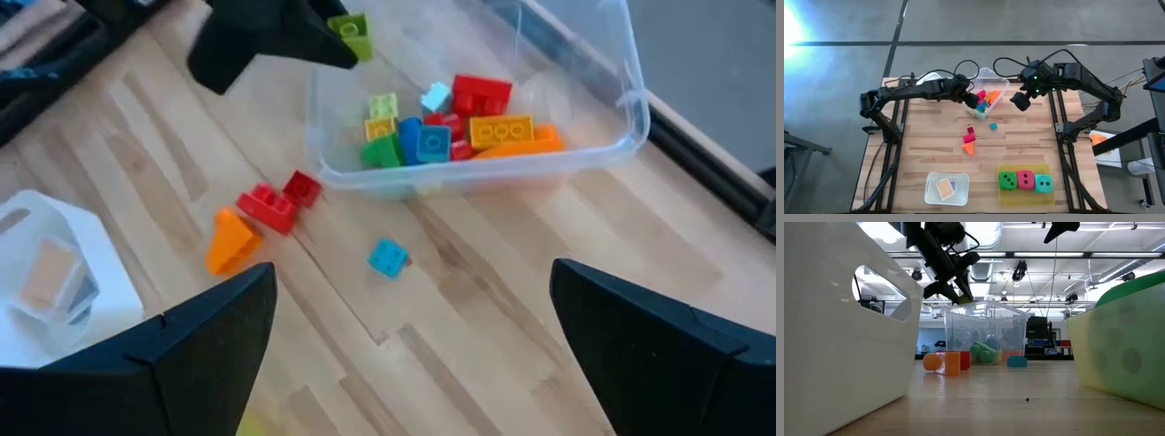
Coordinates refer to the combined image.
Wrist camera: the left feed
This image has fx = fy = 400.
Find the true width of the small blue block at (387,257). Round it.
0.04m

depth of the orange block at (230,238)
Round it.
0.44m

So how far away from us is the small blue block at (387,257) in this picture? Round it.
0.42m

